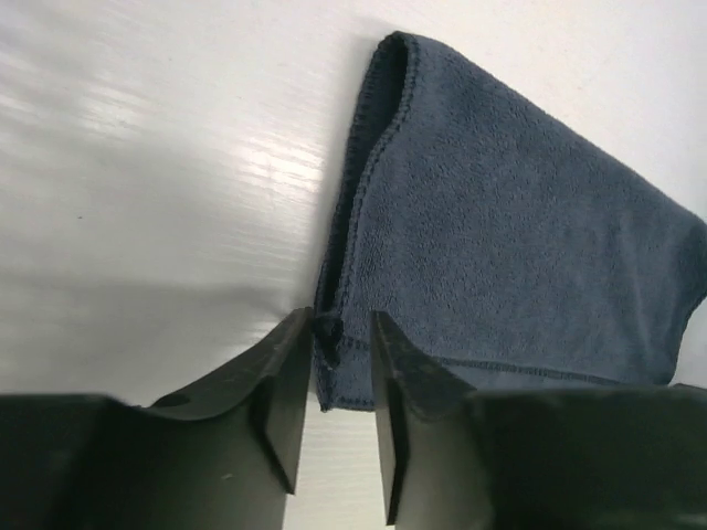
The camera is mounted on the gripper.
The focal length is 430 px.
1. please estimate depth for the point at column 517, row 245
Approximately 0.213 meters.
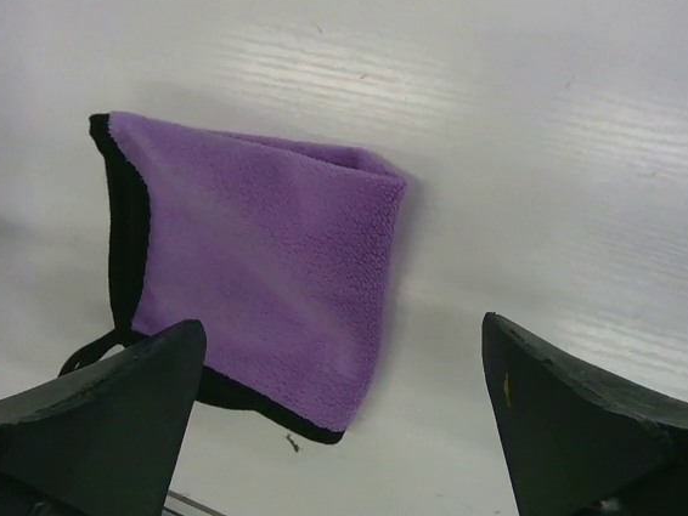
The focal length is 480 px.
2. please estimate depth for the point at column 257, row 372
Approximately 0.255 meters.
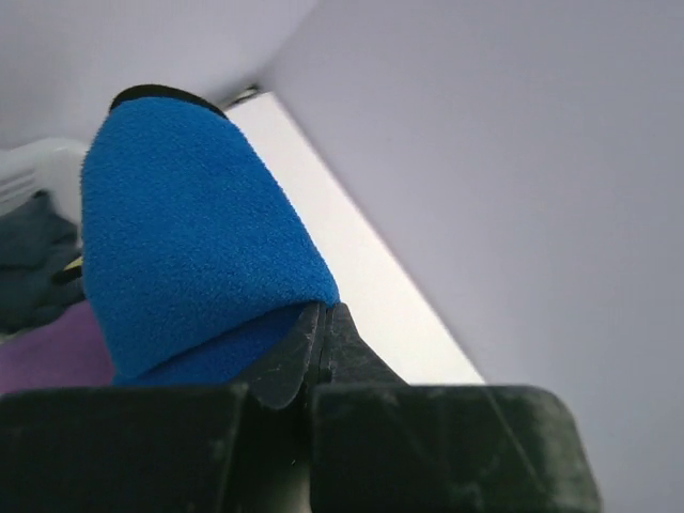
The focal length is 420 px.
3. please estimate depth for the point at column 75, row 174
Approximately 0.371 meters.
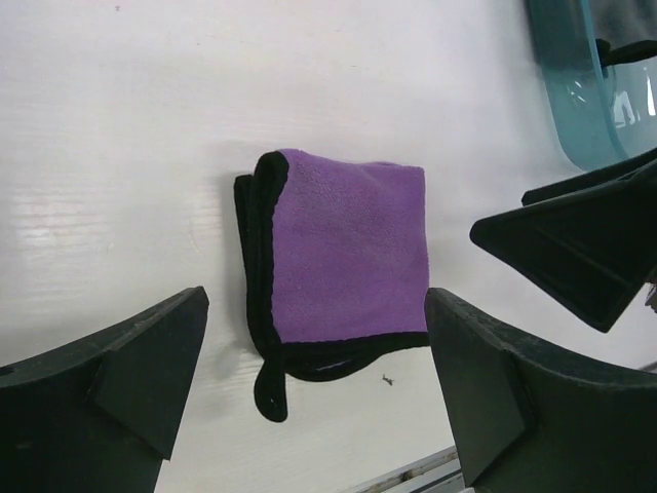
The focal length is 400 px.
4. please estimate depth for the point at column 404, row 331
Approximately 0.292 meters.
